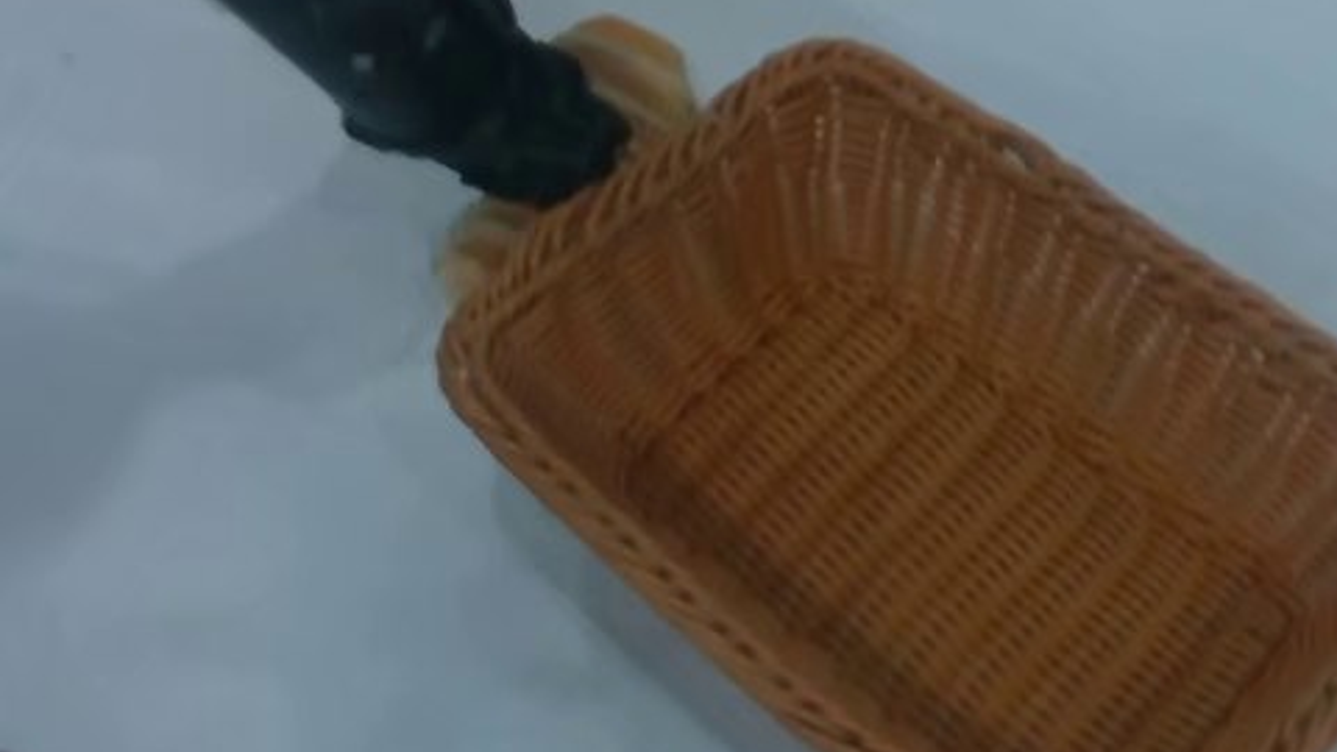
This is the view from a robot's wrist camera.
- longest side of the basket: 29.0 cm
